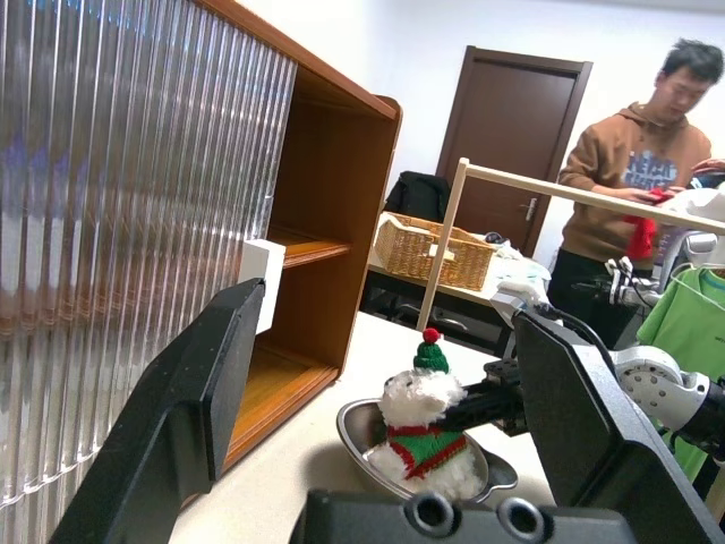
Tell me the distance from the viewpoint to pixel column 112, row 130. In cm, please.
Looks like 16.9 centimeters.
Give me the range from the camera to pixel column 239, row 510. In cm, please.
I'd say 31.4 centimeters.
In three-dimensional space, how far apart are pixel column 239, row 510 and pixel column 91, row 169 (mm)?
Roughly 256 millimeters in a straight line.
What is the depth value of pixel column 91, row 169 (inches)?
The depth is 6.5 inches.
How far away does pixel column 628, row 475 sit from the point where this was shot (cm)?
7.0 centimeters or so.
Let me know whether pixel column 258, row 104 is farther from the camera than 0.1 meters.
yes
